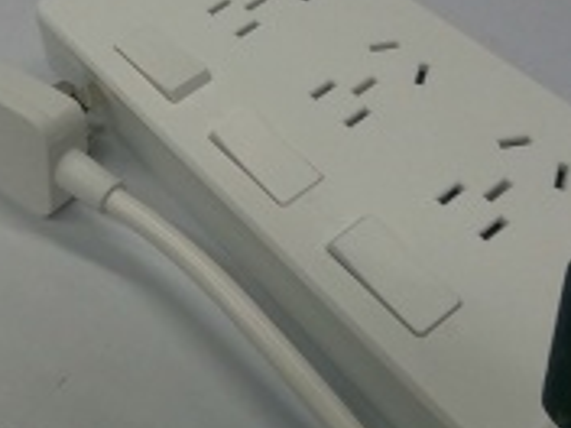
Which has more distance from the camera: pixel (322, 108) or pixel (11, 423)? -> pixel (322, 108)
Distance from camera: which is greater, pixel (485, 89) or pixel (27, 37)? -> pixel (27, 37)
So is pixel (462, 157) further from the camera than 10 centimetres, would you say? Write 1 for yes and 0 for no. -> 1
